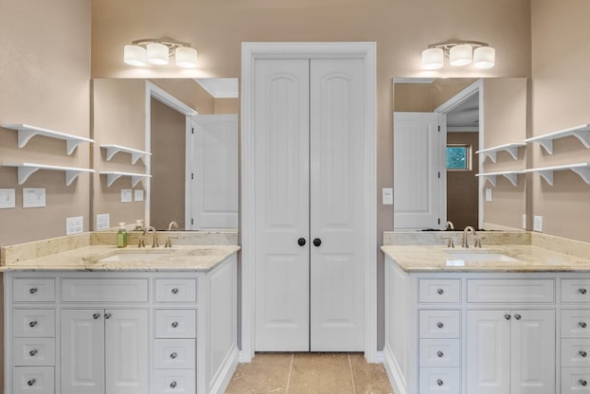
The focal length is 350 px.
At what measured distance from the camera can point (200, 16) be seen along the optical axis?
2670 millimetres

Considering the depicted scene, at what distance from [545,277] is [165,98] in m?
2.75

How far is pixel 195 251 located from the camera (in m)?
2.46

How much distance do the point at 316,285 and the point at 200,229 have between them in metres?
1.00

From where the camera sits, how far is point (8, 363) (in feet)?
6.47

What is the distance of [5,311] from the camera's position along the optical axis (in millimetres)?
1961

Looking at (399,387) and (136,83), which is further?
(136,83)

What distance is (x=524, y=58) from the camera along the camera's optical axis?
262 cm

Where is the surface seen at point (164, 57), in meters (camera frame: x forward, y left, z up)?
(2.58, 0.96, 1.02)

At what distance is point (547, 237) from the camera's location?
2.42 meters

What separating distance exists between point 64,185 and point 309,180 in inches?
67.4

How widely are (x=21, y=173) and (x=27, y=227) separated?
12.9 inches

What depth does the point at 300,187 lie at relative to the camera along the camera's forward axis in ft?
9.06

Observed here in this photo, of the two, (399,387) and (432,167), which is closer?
(399,387)

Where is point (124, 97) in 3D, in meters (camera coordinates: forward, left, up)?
(2.70, 1.30, 0.76)

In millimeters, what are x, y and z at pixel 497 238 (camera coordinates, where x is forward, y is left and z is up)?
(2617, -1511, -307)

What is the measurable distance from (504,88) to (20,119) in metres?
3.23

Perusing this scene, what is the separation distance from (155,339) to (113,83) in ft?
6.29

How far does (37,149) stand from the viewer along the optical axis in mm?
2189

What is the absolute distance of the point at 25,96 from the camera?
2.09 metres

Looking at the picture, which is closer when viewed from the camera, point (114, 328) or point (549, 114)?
point (114, 328)
